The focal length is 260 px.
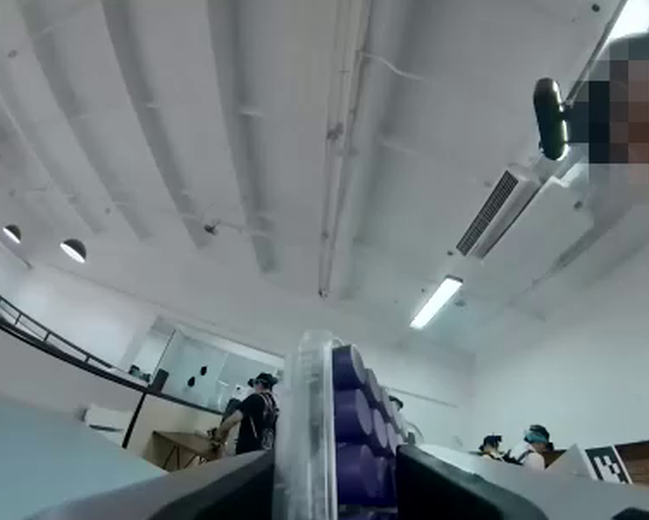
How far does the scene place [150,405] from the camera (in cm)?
141.5

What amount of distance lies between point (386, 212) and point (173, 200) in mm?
3176

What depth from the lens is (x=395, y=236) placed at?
121.80 inches

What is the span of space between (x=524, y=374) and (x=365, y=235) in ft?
8.794

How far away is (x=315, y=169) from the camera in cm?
287.8

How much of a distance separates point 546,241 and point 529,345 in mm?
1476

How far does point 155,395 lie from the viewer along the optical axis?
147.8 cm

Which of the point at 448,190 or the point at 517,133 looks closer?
the point at 517,133

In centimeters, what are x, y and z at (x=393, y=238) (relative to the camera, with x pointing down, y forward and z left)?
(-27.5, 312.9, -82.6)

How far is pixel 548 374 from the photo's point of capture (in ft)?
6.924

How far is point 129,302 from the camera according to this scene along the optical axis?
4235mm

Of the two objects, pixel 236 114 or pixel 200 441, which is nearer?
pixel 200 441

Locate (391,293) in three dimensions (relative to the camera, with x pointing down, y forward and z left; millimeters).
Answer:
(500, 3918, -1037)

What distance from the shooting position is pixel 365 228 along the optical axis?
124.89 inches

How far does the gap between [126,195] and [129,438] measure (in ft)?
14.529

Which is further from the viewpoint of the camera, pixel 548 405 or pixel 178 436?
pixel 548 405

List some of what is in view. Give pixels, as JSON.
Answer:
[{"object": "calculator", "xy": [333, 464]}]

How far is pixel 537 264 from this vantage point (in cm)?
221.5
